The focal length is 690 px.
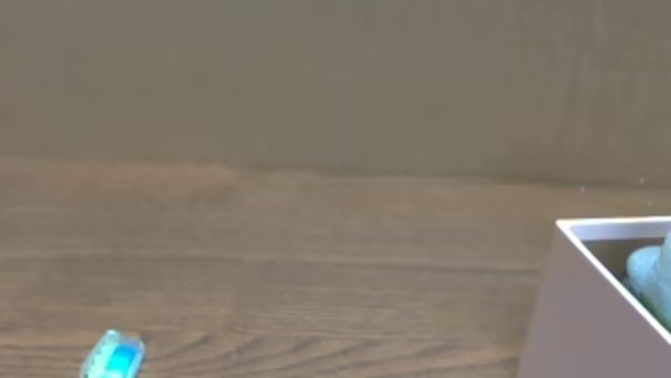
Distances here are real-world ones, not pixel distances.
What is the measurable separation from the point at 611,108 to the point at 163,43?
38.6cm

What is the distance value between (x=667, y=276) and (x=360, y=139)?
1.173 ft

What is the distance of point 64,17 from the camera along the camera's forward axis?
1.852 feet

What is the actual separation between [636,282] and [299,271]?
22.7 centimetres

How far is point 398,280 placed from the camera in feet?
1.508

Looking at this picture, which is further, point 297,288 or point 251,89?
point 251,89

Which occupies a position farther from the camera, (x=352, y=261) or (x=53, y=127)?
(x=53, y=127)

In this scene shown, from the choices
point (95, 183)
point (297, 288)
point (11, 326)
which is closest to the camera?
point (11, 326)

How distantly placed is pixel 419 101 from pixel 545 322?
0.984ft

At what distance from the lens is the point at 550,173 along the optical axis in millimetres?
629

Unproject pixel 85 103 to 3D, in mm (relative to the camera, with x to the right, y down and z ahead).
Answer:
(-211, -71, 596)

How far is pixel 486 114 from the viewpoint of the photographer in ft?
1.982

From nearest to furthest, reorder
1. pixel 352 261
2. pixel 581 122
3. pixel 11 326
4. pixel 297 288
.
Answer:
pixel 11 326 < pixel 297 288 < pixel 352 261 < pixel 581 122

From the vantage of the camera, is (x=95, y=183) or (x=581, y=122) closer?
(x=95, y=183)

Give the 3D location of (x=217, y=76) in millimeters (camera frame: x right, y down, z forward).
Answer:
(-98, -93, 587)

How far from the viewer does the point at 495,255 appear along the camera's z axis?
0.501 metres

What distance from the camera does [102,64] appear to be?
58.2 centimetres

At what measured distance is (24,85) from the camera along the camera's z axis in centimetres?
58.8

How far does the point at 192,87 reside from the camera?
0.590 m

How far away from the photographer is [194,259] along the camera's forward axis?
0.470 meters

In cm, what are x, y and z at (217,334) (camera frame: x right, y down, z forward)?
(-6.8, 8.5, 39.4)

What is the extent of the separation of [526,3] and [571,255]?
1.025 ft

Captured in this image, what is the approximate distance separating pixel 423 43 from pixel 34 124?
0.339 metres
